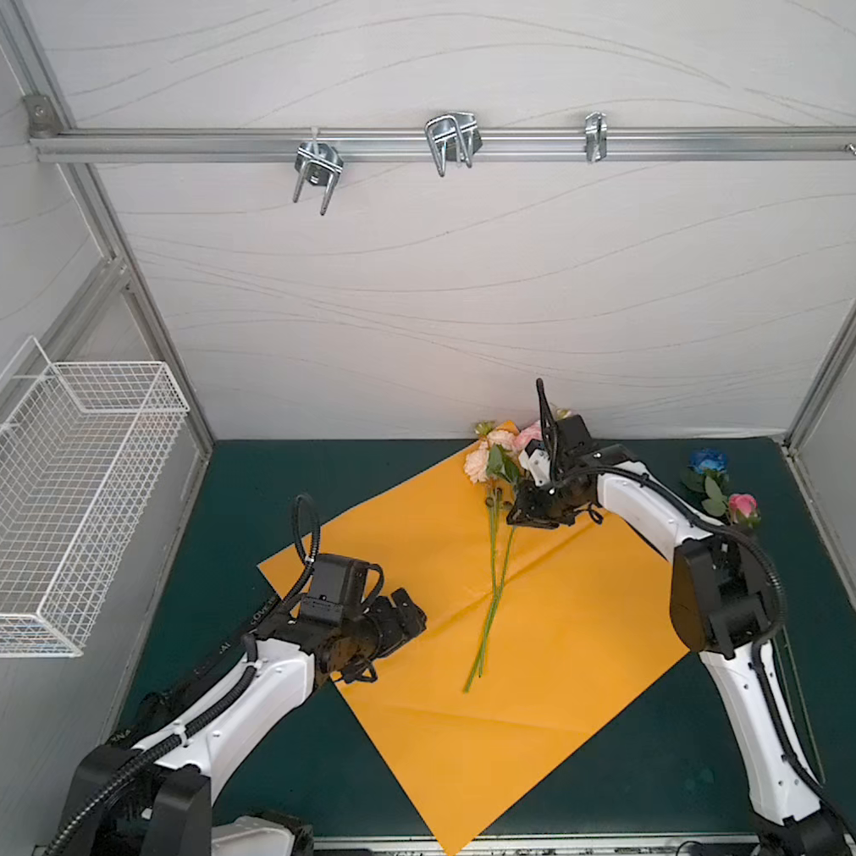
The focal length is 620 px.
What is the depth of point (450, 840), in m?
0.79
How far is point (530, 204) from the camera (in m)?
0.91
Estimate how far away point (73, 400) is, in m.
0.81
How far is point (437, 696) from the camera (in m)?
0.92
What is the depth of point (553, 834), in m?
0.80
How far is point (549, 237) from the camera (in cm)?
93.8
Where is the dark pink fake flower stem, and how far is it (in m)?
(744, 508), 1.087 m
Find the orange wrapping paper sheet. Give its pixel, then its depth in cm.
(530, 634), 103.3 cm
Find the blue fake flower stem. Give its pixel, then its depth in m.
(707, 476), 1.147 m
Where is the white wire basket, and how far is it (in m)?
(12, 539), 0.696 m
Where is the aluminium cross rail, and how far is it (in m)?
(441, 140), 0.784 m
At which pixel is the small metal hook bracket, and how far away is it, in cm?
(597, 144), 79.8 cm
